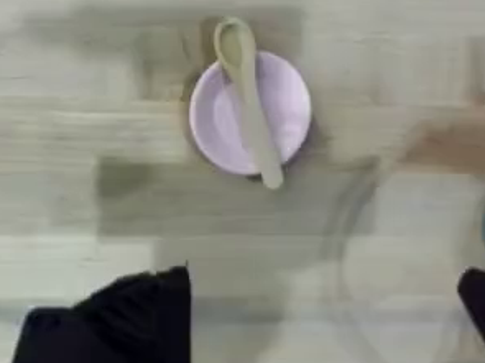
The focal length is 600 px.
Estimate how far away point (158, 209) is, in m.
0.409
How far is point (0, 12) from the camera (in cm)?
37.0
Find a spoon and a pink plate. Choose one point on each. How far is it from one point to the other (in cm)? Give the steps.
Spoon: pixel (247, 97), depth ≈ 38.8 cm
Pink plate: pixel (281, 99), depth ≈ 39.1 cm
Gap in the image plane ≈ 2.3 cm
Depth gap = 39.1 − 38.8 = 0.3 cm
Distance = √(gap in the image plane² + depth gap²) = √(2.3² + 0.3²) = 2.3 cm
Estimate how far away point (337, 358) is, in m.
0.450
